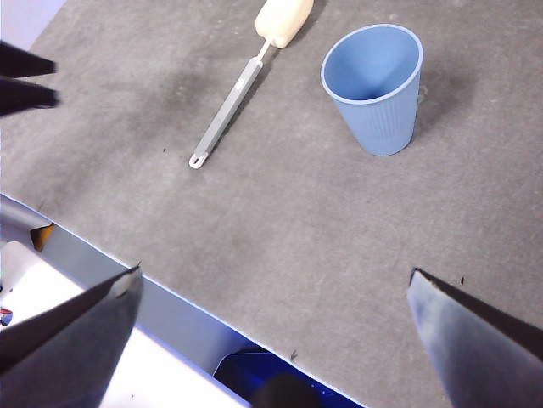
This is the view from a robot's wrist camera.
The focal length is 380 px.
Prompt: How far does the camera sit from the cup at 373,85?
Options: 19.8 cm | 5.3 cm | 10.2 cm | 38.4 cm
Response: 38.4 cm

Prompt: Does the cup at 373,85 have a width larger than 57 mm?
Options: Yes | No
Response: Yes

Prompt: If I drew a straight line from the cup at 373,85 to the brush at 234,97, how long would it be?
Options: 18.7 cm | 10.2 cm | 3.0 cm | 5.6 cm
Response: 18.7 cm

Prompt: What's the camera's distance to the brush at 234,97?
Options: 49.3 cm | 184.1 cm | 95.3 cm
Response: 49.3 cm

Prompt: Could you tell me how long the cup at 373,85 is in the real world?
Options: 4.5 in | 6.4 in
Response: 4.5 in

